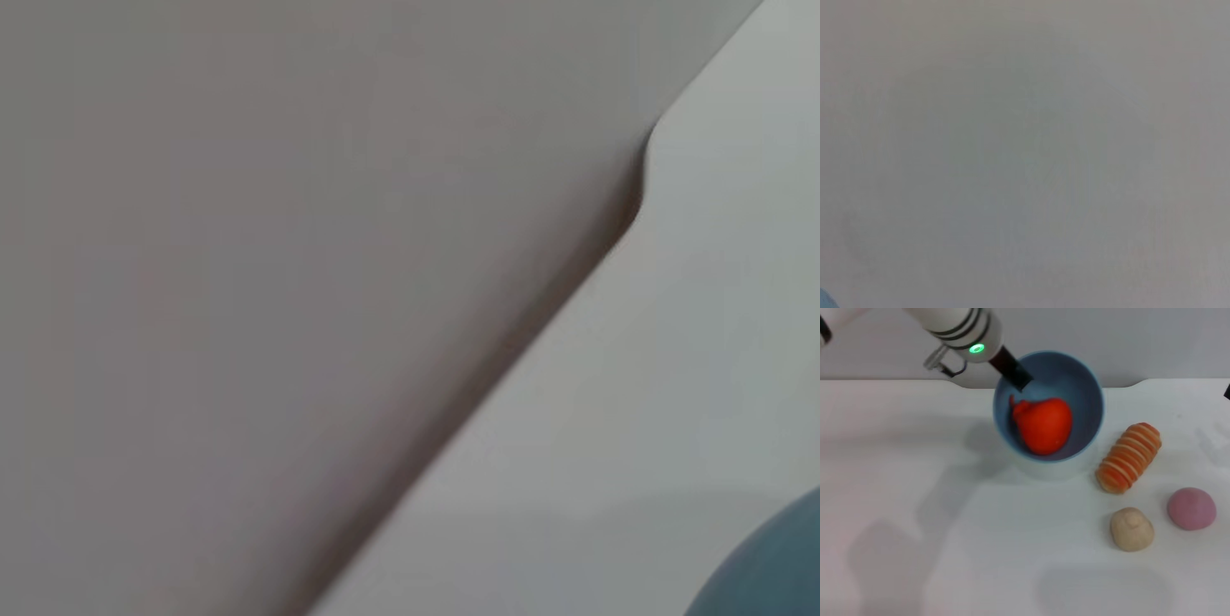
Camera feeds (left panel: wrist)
Estimate the camera's range to the point at (108, 439). (in centimeters)
=> 28.8 cm
Estimate the camera's range to the point at (47, 538). (in centimeters)
=> 28.9 cm
Estimate the camera's range to the point at (73, 467). (in centimeters)
=> 28.3 cm
Estimate the camera's range to the point at (10, 112). (in centimeters)
=> 21.2 cm
